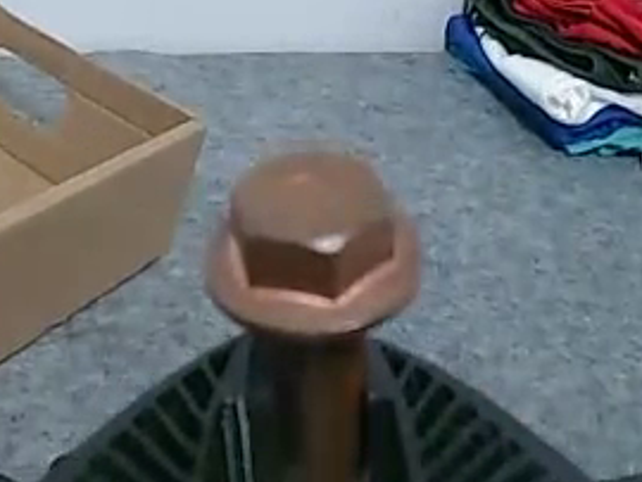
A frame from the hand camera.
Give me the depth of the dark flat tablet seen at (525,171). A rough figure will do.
Not visible.
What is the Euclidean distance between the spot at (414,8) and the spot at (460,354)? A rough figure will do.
336 mm.
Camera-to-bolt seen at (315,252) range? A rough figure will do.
100 mm.
